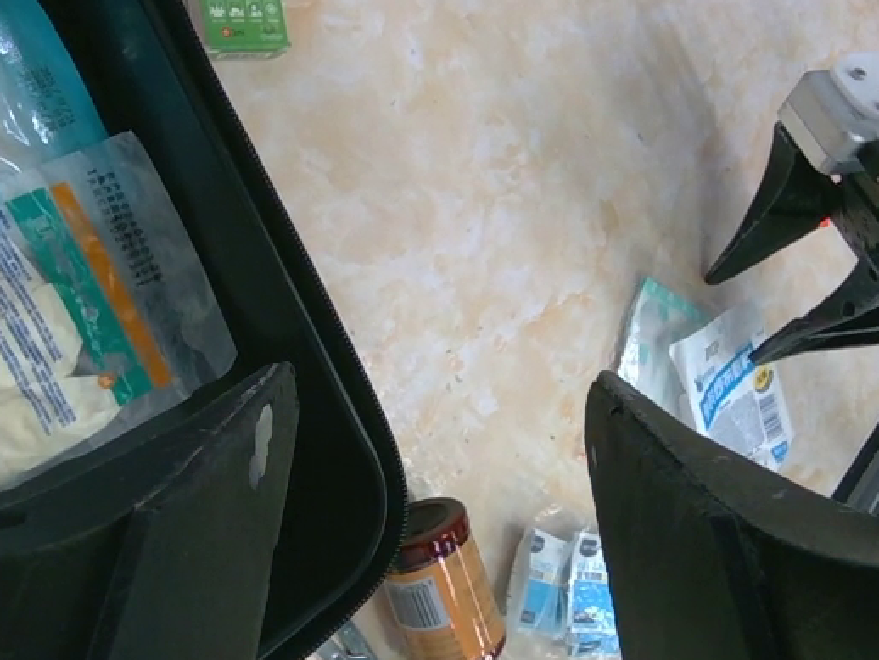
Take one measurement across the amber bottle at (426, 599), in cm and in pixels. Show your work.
True span ~ 4.2 cm
Opposite edges: (392, 611), (487, 579)
Span in the image = sqrt((487 - 392)**2 + (611 - 579)**2) = 100 px
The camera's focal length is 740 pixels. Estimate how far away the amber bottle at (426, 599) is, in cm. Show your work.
Distance = focal length * true span / span in the image = 740 * 4.2 / 100 = 31.1 cm
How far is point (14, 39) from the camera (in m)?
0.244
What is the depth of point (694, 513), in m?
0.085
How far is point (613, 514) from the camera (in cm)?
12.4
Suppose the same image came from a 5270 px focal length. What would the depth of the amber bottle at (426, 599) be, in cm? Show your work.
Distance = focal length * true span / span in the image = 5270 * 4.2 / 100 = 221.3 cm
